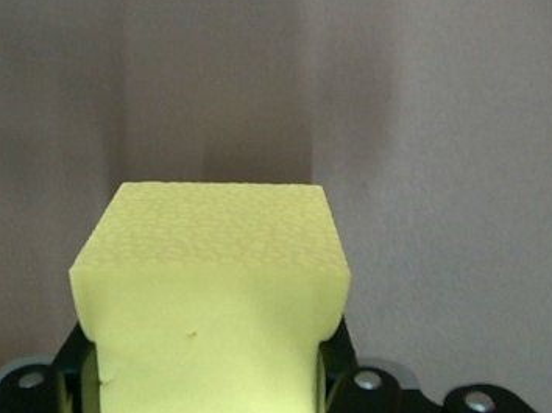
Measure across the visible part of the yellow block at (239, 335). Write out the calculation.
Physical span ≈ 5.3 cm
Opposite edges: (88, 335), (329, 335)
Span in the image = 329 - 88 = 241 px
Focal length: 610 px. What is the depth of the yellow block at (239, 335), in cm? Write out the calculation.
Depth = focal length · physical span / span in the image = 610 · 5.3 / 241 = 13.4 cm
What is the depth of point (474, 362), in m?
0.21
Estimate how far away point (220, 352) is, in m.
0.13
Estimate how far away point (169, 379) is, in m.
0.13
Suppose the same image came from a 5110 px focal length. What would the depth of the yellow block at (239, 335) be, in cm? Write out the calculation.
Depth = focal length · physical span / span in the image = 5110 · 5.3 / 241 = 112.4 cm
